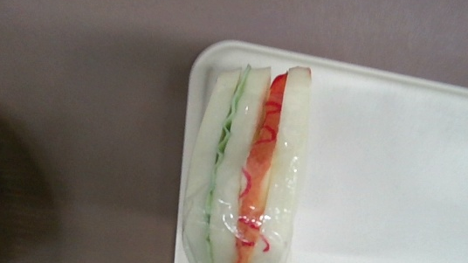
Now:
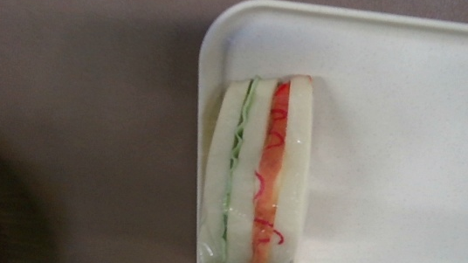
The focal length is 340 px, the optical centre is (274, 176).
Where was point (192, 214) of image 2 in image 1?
[176, 193]
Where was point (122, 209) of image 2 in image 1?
[120, 187]
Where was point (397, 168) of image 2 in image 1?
[327, 162]
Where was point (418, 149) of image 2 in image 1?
[341, 150]
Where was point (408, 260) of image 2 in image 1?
[335, 231]
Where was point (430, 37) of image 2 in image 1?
[348, 75]
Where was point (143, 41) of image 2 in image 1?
[149, 62]
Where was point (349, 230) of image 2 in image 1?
[294, 207]
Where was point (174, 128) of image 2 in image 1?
[167, 126]
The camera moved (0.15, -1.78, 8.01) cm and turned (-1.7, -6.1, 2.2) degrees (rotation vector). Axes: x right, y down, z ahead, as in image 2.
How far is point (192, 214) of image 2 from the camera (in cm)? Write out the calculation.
Same point in image 1: (176, 193)
Lens distortion: small
Corrected for the turn = (176, 193) rotated by (1.7, 6.1, -2.2) degrees = (215, 186)
Shift in y = 186 - 214 = -28 px
Pixels from centre = 186 - 176 = 10 px
Depth = (focal length · move down - pixels from centre · move ahead) / shift = (340 · (-1.78) - 10 · 8.01) / (-28) = (-605.2 - 80.1) / (-28) = -685.3 / (-28) = 24.5 cm
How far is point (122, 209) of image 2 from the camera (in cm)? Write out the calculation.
Same point in image 1: (120, 187)
Lens distortion: small
Corrected for the turn = (120, 187) rotated by (1.7, 6.1, -2.2) degrees = (162, 182)
Shift in x = 162 - 122 = 40 px
Pixels from centre = 162 - 274 = -112 px
Depth = (focal length · move right - pixels from centre · move ahead) / shift = (340 · 0.15 - (-112) · 8.01) / 40 = (51 - (-897.12)) / 40 = 948.12 / 40 = 23.7 cm
